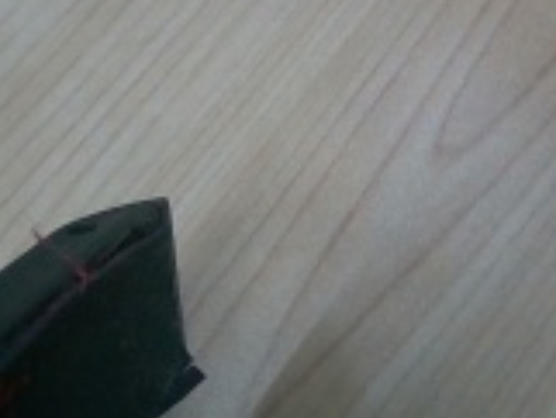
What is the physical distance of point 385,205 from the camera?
0.12 m

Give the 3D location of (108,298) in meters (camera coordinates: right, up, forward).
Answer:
(-0.016, -0.009, 0.081)

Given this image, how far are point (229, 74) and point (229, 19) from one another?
1.3cm

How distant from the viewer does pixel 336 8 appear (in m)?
0.14

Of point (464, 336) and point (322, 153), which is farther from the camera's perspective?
point (322, 153)

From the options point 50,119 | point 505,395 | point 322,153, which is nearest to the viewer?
point 505,395

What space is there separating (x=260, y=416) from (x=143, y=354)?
1.15 inches

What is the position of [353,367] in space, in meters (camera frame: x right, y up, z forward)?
(0.011, -0.023, 0.109)

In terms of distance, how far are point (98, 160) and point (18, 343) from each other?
0.246ft

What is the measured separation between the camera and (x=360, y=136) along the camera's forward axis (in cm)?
12.4

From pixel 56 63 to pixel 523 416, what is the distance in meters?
0.11

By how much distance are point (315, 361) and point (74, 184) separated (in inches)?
2.21

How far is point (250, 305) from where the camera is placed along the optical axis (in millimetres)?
119

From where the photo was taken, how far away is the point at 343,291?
114mm

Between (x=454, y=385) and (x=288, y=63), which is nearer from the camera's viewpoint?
(x=454, y=385)

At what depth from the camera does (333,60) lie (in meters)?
0.13

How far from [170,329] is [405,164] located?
4.7 cm

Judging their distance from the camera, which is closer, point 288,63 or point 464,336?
point 464,336

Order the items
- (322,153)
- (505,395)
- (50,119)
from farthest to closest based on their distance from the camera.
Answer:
(50,119) → (322,153) → (505,395)

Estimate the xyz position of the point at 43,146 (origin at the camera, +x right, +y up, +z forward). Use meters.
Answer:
(-0.041, 0.011, 0.147)

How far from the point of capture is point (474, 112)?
11.9 centimetres

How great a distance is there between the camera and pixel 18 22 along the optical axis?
6.45 inches

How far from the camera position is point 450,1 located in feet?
0.42
